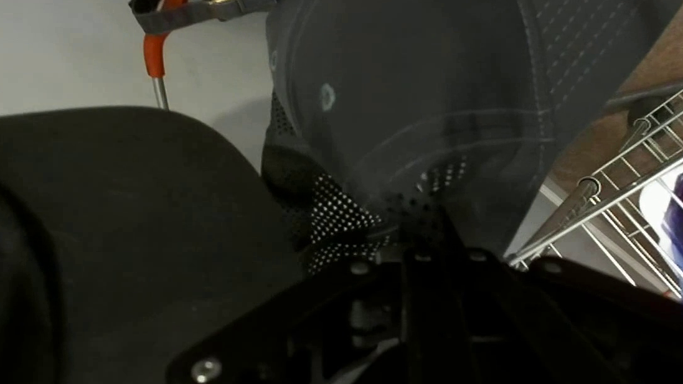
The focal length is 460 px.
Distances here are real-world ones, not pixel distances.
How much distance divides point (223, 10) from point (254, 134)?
0.502 m

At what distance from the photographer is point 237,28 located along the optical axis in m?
1.082

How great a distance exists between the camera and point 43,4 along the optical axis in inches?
35.58

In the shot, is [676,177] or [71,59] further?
[71,59]

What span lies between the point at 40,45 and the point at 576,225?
2.998 feet

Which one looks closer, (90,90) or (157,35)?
(157,35)

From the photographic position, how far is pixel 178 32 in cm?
99.6

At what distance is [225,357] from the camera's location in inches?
3.49

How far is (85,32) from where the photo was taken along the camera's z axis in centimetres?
89.8

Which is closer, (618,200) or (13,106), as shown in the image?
(618,200)

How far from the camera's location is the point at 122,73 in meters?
0.862

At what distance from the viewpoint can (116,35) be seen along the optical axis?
0.926 m

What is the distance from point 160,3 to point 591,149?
1.188 metres

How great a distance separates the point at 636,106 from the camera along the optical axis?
110.4 cm

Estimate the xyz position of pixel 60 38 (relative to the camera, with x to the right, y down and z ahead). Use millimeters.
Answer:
(-524, -287, 860)

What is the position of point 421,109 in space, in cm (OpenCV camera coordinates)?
(2.6, -2.7, 15.1)

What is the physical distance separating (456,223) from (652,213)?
1.522ft

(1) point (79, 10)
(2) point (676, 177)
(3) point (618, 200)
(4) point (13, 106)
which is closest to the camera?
(3) point (618, 200)

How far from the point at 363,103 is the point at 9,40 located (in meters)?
0.916

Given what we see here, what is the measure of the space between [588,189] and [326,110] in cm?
47.0

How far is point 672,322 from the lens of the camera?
0.323 ft

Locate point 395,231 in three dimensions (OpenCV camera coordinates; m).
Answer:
(0.020, 0.014, 0.167)

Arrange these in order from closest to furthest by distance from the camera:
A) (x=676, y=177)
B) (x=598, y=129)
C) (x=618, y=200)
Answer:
(x=618, y=200)
(x=676, y=177)
(x=598, y=129)
